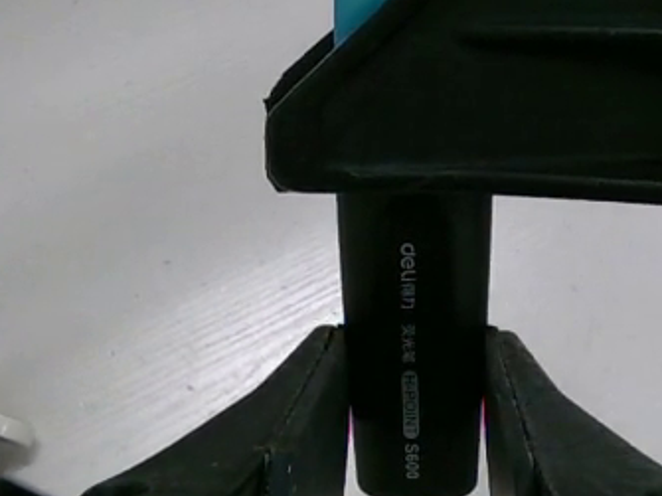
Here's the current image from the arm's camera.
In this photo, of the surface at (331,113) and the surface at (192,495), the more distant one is the surface at (331,113).
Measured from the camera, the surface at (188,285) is 38.5 cm away.
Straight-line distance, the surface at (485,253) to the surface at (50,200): 31.3 cm.
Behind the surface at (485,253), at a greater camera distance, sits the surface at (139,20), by 32.0 cm.
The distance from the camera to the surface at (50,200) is 40.0 cm.
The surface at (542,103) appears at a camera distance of 10.8 cm.
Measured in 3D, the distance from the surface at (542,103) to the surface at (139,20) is 38.3 cm.
